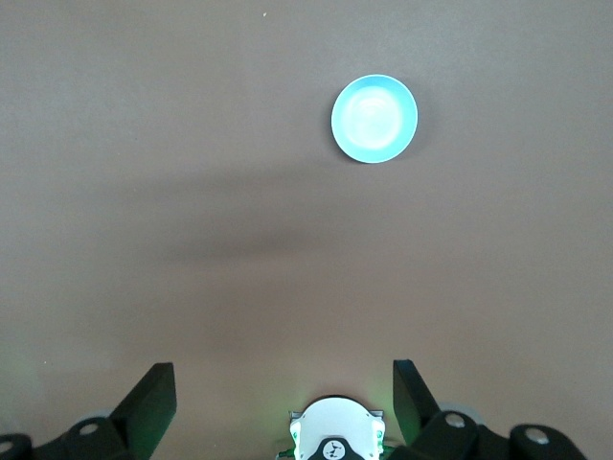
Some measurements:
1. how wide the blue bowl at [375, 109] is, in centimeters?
12.2
